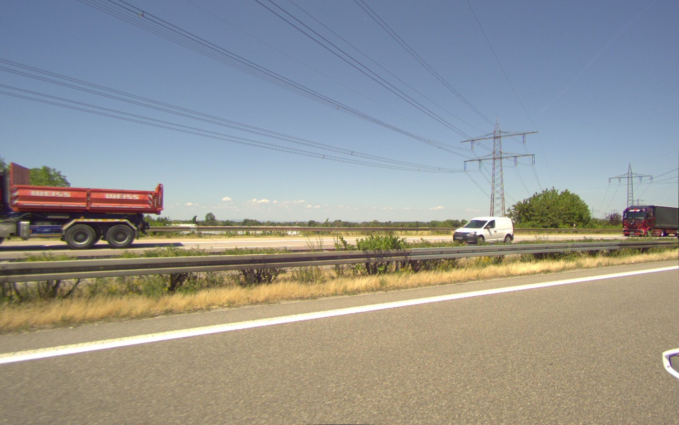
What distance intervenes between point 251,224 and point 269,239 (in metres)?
5.01

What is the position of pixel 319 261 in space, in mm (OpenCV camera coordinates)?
(-523, 1024, 7938)

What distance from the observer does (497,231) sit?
74.5 feet

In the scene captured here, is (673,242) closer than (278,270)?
No

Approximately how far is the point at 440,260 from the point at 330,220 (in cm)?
2245

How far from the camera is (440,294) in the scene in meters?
6.76

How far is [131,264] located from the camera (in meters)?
6.13

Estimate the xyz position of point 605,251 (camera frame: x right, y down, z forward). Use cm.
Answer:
(1153, 154, 1522)

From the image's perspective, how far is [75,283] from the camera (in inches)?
247

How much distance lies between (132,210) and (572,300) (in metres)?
17.3

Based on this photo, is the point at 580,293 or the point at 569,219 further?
the point at 569,219

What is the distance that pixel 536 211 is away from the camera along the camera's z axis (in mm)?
50249

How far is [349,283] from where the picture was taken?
24.9ft

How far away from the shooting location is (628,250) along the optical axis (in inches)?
628

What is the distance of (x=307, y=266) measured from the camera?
26.9 feet

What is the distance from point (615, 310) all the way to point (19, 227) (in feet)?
63.6

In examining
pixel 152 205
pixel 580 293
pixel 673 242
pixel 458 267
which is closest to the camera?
pixel 580 293

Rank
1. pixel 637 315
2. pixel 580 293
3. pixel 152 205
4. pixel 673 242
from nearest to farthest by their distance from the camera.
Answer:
pixel 637 315 < pixel 580 293 < pixel 152 205 < pixel 673 242

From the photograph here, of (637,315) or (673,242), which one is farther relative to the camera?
(673,242)

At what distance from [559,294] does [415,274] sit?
308 cm

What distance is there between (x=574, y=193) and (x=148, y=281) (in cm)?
6353

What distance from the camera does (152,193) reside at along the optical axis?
16444 millimetres

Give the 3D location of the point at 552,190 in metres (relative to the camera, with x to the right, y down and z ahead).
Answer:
(37.10, -4.24, 61.43)
